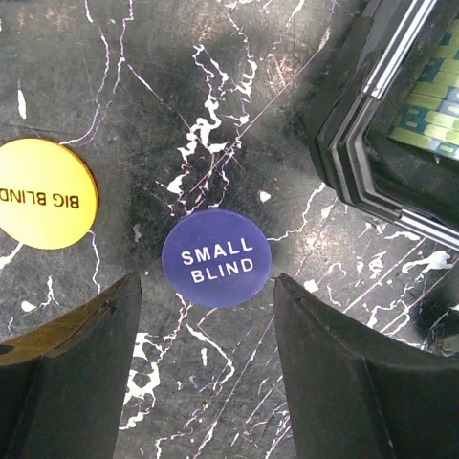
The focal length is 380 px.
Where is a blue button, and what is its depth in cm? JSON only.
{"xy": [216, 252], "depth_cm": 16.3}
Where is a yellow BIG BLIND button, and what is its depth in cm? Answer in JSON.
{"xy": [38, 186], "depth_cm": 15.4}
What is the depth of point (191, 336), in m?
0.185
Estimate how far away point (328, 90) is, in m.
0.120
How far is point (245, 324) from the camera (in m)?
0.182
